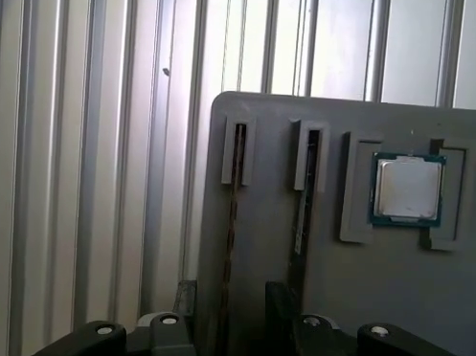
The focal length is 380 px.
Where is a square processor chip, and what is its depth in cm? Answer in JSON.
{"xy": [407, 181], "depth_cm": 19.2}
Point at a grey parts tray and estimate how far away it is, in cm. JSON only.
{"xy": [292, 185], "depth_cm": 20.6}
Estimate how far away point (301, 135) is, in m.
0.18
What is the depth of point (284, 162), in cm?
20.6
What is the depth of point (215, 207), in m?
0.21
